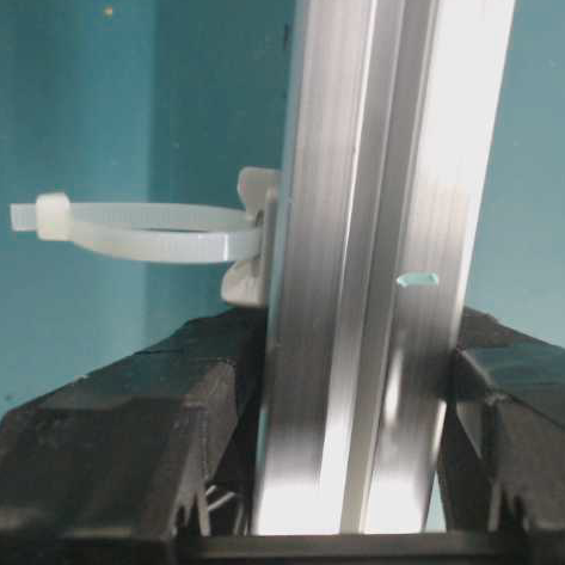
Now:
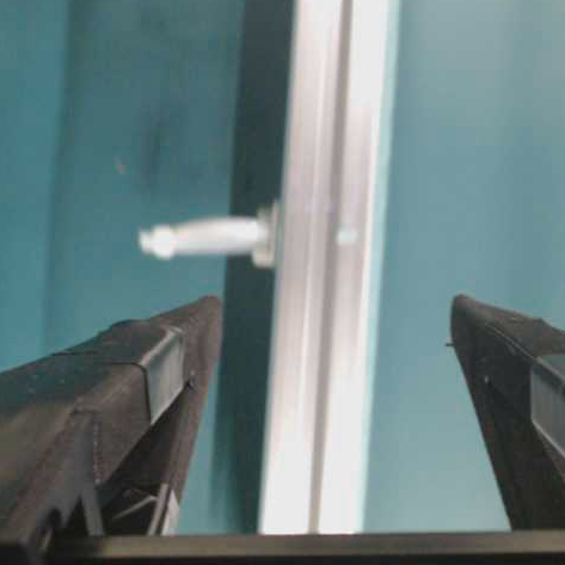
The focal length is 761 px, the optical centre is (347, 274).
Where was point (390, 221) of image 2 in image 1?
hidden
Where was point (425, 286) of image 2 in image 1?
[520, 200]
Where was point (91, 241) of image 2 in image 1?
[69, 117]
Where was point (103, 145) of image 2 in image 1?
out of view
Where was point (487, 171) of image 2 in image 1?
out of view
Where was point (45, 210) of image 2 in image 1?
[3, 70]
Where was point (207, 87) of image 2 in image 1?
out of view
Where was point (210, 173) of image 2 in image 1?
[231, 26]
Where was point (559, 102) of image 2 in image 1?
out of view
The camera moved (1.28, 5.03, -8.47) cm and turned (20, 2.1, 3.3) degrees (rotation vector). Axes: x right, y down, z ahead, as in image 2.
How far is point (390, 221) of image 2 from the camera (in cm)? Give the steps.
In image 1: hidden, so can't triangulate
Estimated depth ~ 31.3 cm
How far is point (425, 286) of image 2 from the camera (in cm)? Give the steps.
In image 1: (520, 200)
Lens distortion: small
With the camera's turn undone = (520, 200) rotated by (-20, -2.1, -3.3) degrees = (498, 460)
Shift in y = 460 - 286 = 174 px
Pixels from centre = 460 - 274 = 186 px
Depth = (focal length * move down - pixels from centre * move ahead) / shift = (761 * 5.03 - 186 * (-8.47)) / 174 = (3827.83 - (-1575.42)) / 174 = 5403.25 / 174 = 31.1 cm
